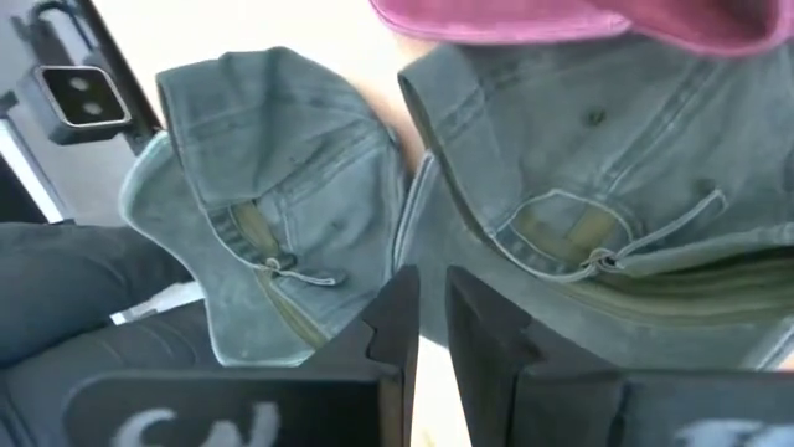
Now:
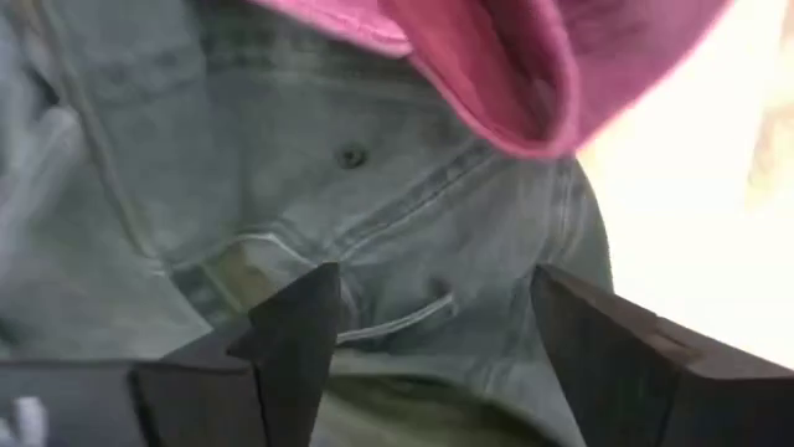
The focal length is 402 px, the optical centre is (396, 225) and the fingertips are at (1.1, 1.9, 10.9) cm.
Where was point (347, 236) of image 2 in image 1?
[612, 171]
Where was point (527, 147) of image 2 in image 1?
[750, 44]
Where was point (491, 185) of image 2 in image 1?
[726, 89]
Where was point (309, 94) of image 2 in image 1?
[550, 86]
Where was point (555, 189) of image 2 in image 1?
[790, 67]
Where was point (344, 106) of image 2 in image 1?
[578, 83]
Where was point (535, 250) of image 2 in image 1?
[790, 123]
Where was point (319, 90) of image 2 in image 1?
[557, 80]
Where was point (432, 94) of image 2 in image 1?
[651, 46]
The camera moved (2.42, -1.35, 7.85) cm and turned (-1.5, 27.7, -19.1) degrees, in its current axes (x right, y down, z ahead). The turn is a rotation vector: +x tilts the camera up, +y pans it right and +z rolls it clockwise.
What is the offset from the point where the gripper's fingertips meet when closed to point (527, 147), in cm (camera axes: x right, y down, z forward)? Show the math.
In image 1: (750, 44)
Lens distortion: small
With the camera's turn undone = (750, 44) rotated by (1.5, -27.7, 19.1) degrees = (526, 146)
Disparity in x = 526 - 527 = -1 px, too small to triangulate
Estimated depth: about 12.4 cm
Right of the camera = (x - centre x) * depth / focal length = (527 - 396) * 12.4 / 402 = 4.0 cm
Down from the camera = (y - centre y) * depth / focal length = (147 - 225) * 12.4 / 402 = -2.4 cm
Offset = (right, down, depth) - fingertips = (4.0, -2.4, 12.4) - (1.1, 1.9, 10.9) = (2.9, -4.3, 1.5) cm
Would closing now pinch that exact spot? no
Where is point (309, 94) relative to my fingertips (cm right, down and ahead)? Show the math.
In image 1: (550, 86)
Lens distortion: small
With the camera's turn undone = (550, 86) rotated by (1.5, -27.7, 19.1) degrees = (388, 109)
Disparity in x = 388 - 309 = 79 px
Pixels from centre = 388 - 396 = -8 px
Depth = (focal length * move right - pixels from centre * move ahead) / disparity = (402 * 2.42 - (-8) * 7.85) / 79 = (972.84 - (-62.8)) / 79 = 1035.64 / 79 = 13.1 cm
Right of the camera = (x - centre x) * depth / focal length = (309 - 396) * 13.1 / 402 = -2.8 cm
Down from the camera = (y - centre y) * depth / focal length = (94 - 225) * 13.1 / 402 = -4.3 cm
Offset = (right, down, depth) - fingertips = (-2.8, -4.3, 13.1) - (1.1, 1.9, 10.9) = (-3.9, -6.2, 2.2) cm
Would closing now pinch that exact spot? no
